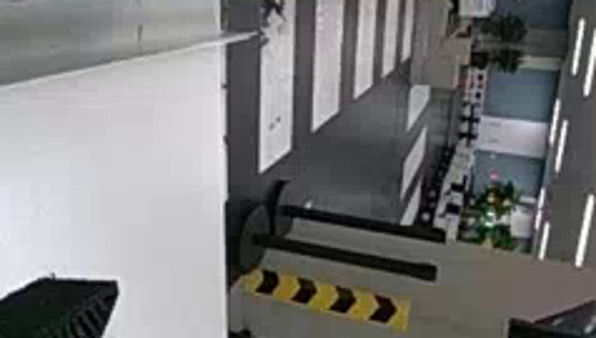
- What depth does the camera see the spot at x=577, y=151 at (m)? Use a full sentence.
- In this image, the depth of the spot at x=577, y=151 is roughly 9.72 meters.
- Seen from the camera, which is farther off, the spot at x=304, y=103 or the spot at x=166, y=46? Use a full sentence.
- Between the spot at x=304, y=103 and the spot at x=166, y=46, the greater distance from the camera belongs to the spot at x=304, y=103.
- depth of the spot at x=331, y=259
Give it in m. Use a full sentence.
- The spot at x=331, y=259 sits 2.48 meters from the camera.
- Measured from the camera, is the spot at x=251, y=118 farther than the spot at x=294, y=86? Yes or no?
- No
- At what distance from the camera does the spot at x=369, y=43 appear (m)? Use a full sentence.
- Relative to the camera, the spot at x=369, y=43 sits at a depth of 4.31 meters.
